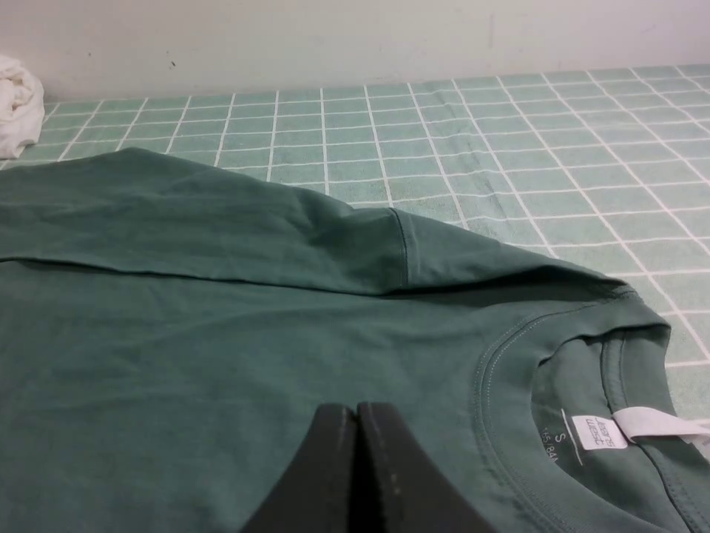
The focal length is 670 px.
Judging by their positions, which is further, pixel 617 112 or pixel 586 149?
pixel 617 112

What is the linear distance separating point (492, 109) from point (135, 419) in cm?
48.3

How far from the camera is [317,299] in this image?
0.414 metres

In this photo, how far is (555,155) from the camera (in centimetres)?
57.7

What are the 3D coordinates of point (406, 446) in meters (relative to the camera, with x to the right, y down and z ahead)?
(0.007, 0.026, 0.097)

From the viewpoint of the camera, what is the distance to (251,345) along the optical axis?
14.91 inches

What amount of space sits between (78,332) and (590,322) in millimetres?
295

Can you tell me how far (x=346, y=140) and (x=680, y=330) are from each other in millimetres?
346

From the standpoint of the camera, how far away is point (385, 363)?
0.364 meters

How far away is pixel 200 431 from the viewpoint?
1.067ft

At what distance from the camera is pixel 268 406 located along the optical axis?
338 mm

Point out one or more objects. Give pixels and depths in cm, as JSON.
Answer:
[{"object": "collar", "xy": [509, 380], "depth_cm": 34.6}]

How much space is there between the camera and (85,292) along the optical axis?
0.426 m

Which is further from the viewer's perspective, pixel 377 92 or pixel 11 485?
pixel 377 92

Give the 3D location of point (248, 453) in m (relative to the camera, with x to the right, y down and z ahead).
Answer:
(-0.050, 0.088, 0.313)

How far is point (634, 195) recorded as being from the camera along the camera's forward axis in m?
0.514

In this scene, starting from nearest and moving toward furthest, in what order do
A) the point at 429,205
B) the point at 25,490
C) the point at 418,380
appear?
the point at 25,490 → the point at 418,380 → the point at 429,205

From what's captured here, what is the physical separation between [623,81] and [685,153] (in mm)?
193
